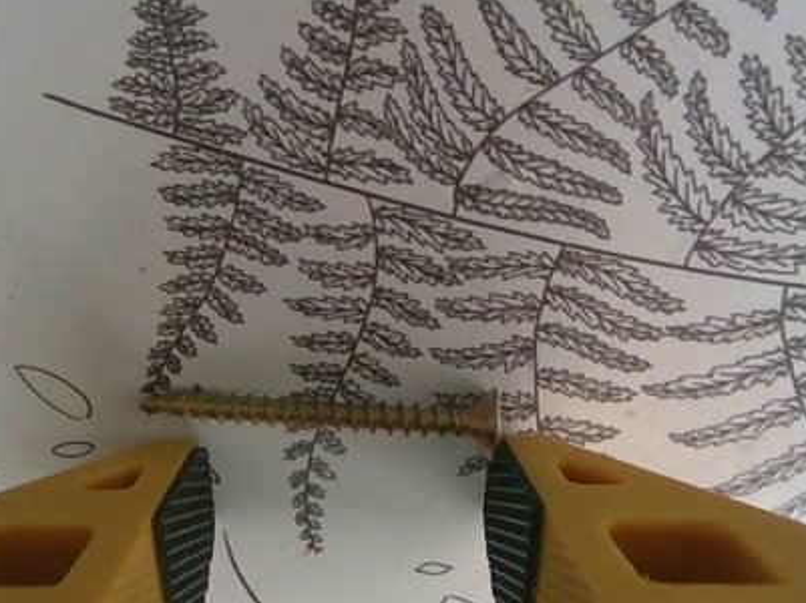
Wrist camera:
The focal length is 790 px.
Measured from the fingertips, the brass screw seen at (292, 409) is 12 millimeters away.
